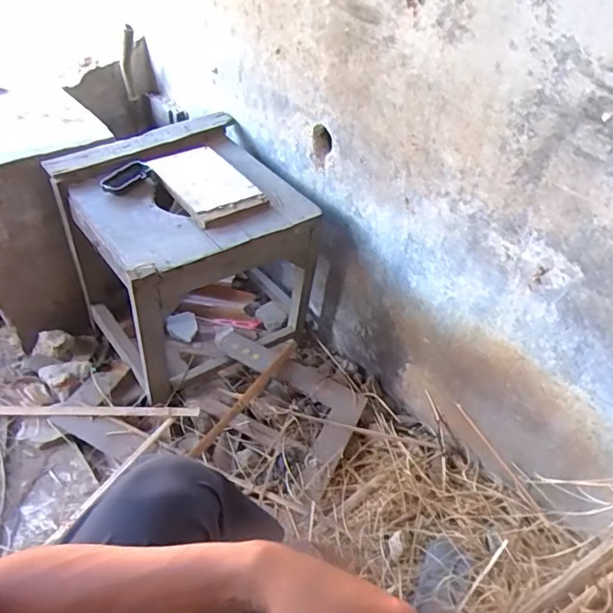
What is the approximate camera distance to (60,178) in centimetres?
104.5

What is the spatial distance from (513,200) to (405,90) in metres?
0.255

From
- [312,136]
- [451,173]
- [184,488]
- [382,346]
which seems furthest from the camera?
[382,346]

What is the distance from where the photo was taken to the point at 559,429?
2.930ft

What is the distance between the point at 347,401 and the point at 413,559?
36.1cm

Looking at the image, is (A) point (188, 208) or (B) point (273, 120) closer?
(A) point (188, 208)

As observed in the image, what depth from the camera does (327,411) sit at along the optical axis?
1.175 meters

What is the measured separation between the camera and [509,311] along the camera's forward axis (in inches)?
34.10

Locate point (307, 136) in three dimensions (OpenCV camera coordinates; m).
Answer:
(0.003, -0.362, 1.089)

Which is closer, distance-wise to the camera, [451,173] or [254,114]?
[451,173]

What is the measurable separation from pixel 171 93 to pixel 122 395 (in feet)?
3.071

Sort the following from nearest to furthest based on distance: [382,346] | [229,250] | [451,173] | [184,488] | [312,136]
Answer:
[184,488] → [451,173] → [229,250] → [312,136] → [382,346]

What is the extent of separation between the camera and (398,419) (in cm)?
119.9

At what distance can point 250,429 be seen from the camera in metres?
1.140

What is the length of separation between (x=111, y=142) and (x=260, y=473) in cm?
78.1

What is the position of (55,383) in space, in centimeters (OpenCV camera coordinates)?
(-57.5, 17.6, 117.7)

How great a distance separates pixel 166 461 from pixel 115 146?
2.759 feet

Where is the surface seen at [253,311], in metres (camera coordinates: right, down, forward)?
(-0.147, 0.013, 1.419)

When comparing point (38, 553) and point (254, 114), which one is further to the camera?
point (254, 114)

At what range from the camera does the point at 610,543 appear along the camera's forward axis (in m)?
0.615

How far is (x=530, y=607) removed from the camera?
2.172ft

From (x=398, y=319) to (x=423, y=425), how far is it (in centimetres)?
27.1

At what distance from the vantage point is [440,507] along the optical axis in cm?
102.6
